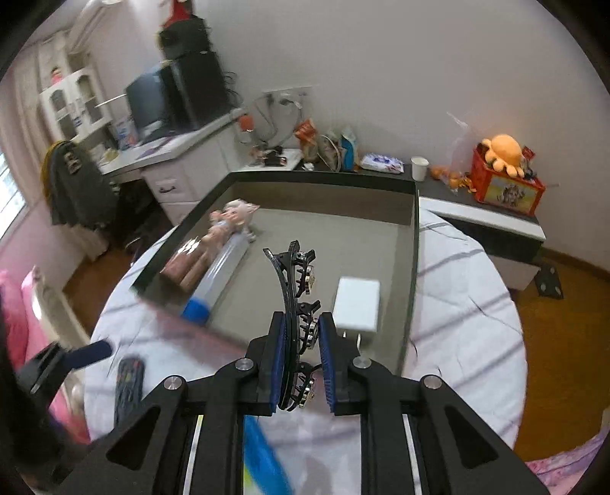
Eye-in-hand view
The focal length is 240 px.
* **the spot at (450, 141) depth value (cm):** 76
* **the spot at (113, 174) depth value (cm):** 96
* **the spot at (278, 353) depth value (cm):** 9
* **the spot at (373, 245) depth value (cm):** 27
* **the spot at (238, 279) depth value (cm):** 27
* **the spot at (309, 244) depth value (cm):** 29
